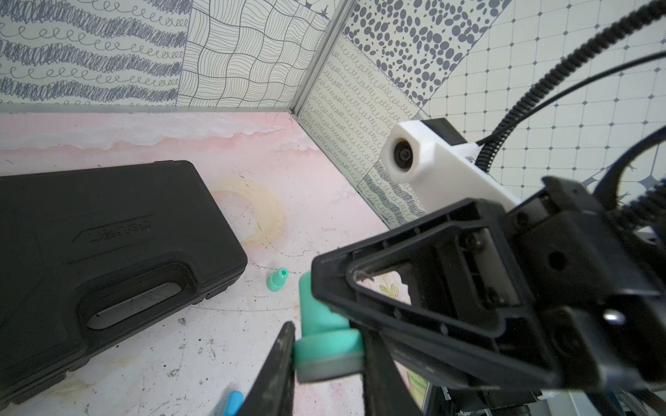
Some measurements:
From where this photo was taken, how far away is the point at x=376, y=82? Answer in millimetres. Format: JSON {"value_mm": 674}
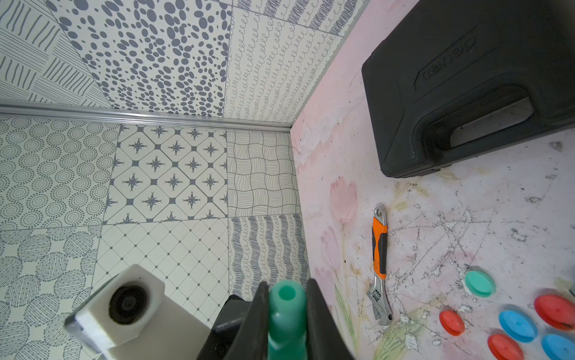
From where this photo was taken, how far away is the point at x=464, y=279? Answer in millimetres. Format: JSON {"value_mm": 249}
